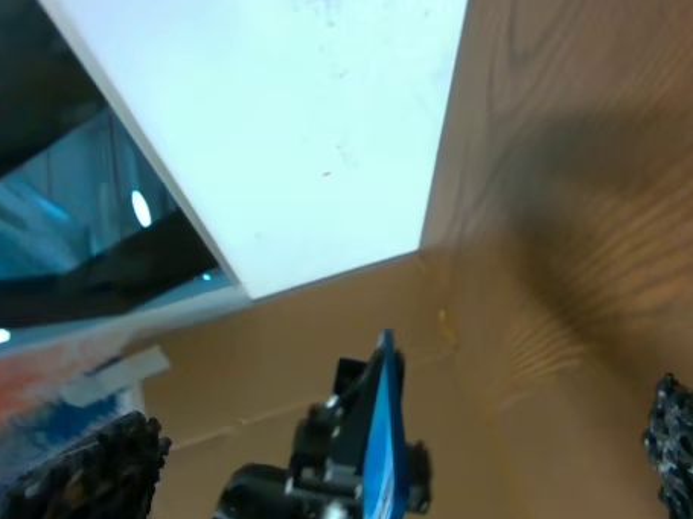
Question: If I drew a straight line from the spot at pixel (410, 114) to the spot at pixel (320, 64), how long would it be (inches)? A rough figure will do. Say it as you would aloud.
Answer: Six inches.

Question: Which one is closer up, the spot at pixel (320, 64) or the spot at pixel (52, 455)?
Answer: The spot at pixel (320, 64).

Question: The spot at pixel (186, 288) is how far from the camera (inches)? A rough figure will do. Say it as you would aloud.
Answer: Thirty-seven inches.

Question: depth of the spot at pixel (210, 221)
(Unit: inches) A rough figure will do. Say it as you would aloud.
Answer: Twenty-eight inches.

